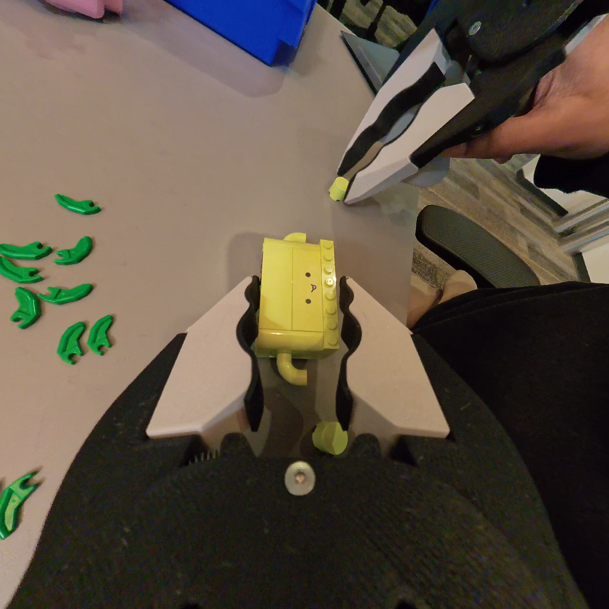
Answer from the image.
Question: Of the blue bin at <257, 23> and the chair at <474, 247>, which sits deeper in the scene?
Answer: the chair

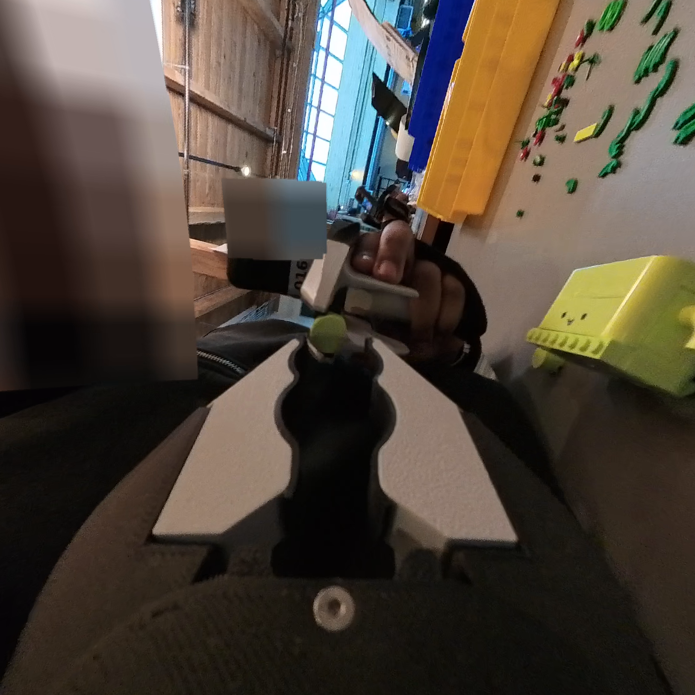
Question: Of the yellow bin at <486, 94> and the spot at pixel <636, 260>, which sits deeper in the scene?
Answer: the yellow bin at <486, 94>

